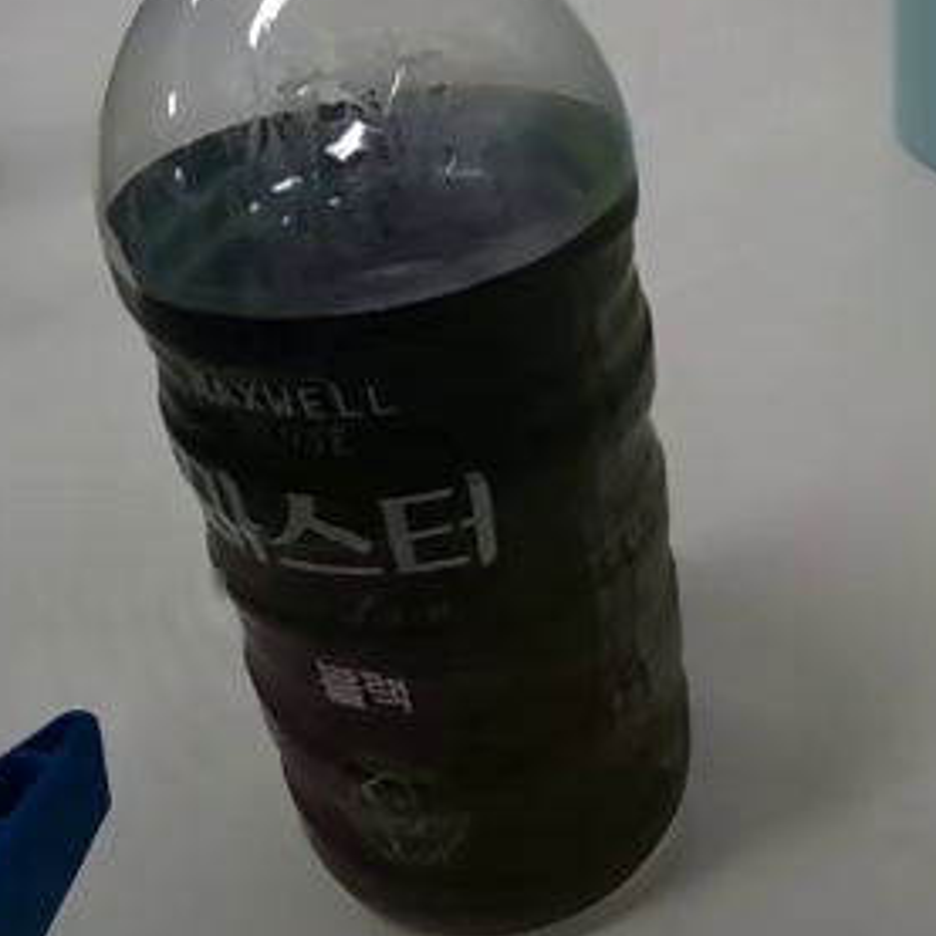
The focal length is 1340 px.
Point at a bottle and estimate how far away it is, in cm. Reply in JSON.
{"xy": [376, 234], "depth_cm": 14.5}
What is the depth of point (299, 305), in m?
0.146
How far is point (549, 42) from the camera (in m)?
0.158
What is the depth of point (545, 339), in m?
0.156
